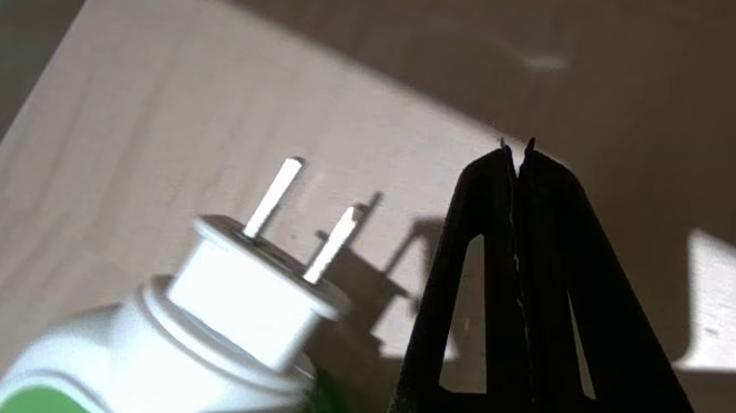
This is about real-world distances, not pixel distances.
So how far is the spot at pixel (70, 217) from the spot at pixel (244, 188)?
Just about 5.5 centimetres.
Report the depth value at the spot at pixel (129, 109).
22.5 centimetres.
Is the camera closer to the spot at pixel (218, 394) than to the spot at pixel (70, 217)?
Yes
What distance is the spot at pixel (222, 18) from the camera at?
Approximately 22.2 centimetres.
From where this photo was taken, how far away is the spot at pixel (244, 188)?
21.0 centimetres or so.
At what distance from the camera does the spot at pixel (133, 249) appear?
Close to 21.6 centimetres.
